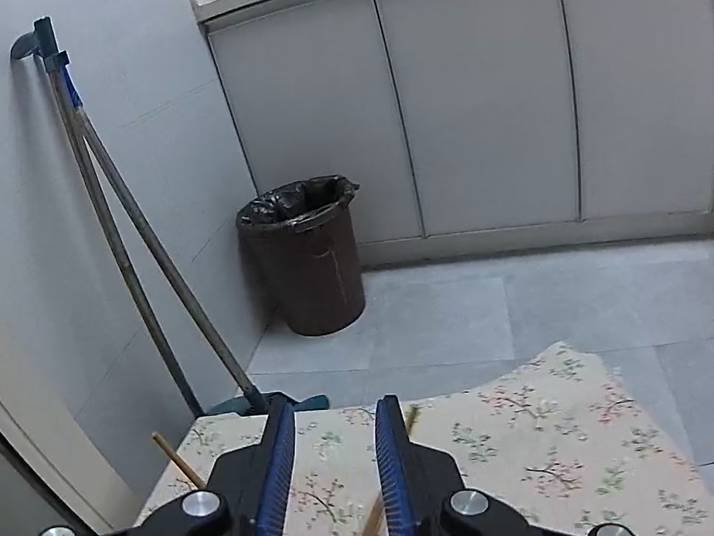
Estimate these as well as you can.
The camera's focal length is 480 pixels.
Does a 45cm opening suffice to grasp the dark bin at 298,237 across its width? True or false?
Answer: True.
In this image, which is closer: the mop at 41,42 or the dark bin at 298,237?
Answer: mop
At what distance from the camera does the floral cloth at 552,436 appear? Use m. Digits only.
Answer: 0.409
